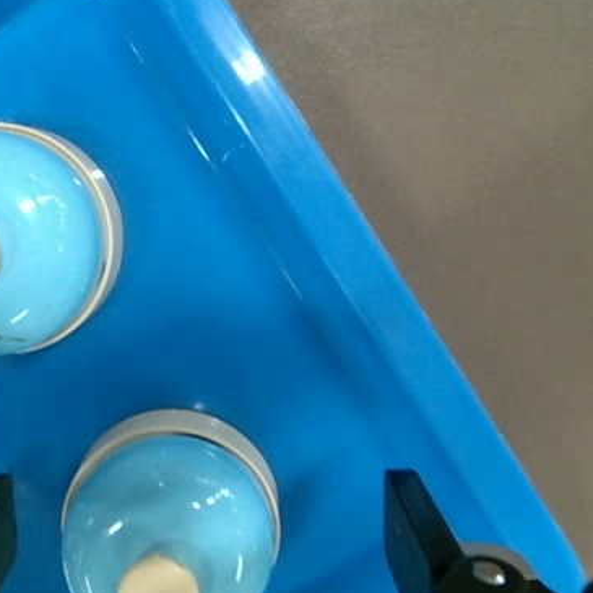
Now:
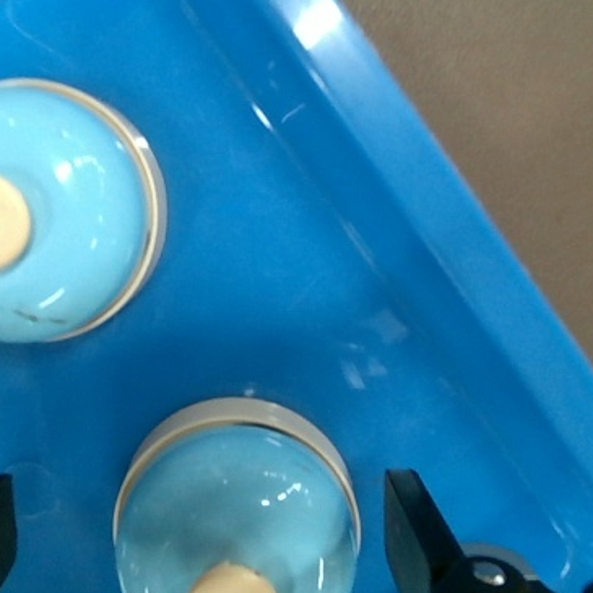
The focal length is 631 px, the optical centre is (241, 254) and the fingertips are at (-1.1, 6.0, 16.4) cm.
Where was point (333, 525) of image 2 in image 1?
[253, 526]
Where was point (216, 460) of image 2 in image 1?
[156, 465]
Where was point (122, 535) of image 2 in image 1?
[68, 528]
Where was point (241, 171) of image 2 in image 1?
[188, 204]
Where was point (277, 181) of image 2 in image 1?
[219, 215]
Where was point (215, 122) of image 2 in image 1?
[165, 158]
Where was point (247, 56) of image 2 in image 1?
[194, 107]
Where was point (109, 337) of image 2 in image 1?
[69, 349]
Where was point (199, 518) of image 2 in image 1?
[136, 515]
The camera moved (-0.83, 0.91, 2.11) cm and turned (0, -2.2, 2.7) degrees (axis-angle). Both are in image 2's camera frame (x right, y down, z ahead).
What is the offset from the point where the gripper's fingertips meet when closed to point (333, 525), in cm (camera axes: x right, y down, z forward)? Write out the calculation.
In image 1: (253, 526)
Lens distortion: small
Without the rotation = (253, 526) rotated by (0, 2.2, -2.7) degrees = (290, 525)
Parallax in x = 290 - 333 = -43 px
Pixels from centre = 290 - 241 = 49 px
Depth = (focal length * move right - pixels from centre * move ahead) / parallax = (631 * (-0.83) - 49 * 2.11) / (-43) = (-523.73 - 103.39) / (-43) = -627.12 / (-43) = 14.6 cm
Right of the camera = (x - centre x) * depth / focal length = (333 - 241) * 14.6 / 631 = 2.1 cm
Down from the camera = (y - centre y) * depth / focal length = (525 - 254) * 14.6 / 631 = 6.3 cm
Offset = (right, down, depth) - fingertips = (2.1, 6.3, 14.6) - (-1.1, 6.0, 16.4) = (3.2, 0.3, -1.8) cm
Would the fingertips close on that exact spot? maybe
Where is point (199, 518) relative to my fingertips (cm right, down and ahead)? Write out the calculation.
In image 1: (136, 515)
Lens distortion: small
Without the rotation = (136, 515) rotated by (0, 2.2, -2.7) degrees = (173, 518)
Parallax in x = 173 - 199 = -26 px
Pixels from centre = 173 - 241 = -68 px
Depth = (focal length * move right - pixels from centre * move ahead) / parallax = (631 * (-0.83) - (-68) * 2.11) / (-26) = (-523.73 - (-143.48)) / (-26) = -380.25 / (-26) = 14.6 cm
Right of the camera = (x - centre x) * depth / focal length = (199 - 241) * 14.6 / 631 = -1.0 cm
Down from the camera = (y - centre y) * depth / focal length = (518 - 254) * 14.6 / 631 = 6.1 cm
Offset = (right, down, depth) - fingertips = (-1.0, 6.1, 14.6) - (-1.1, 6.0, 16.4) = (0.1, 0.1, -1.8) cm
Would the fingertips close on that exact spot? yes
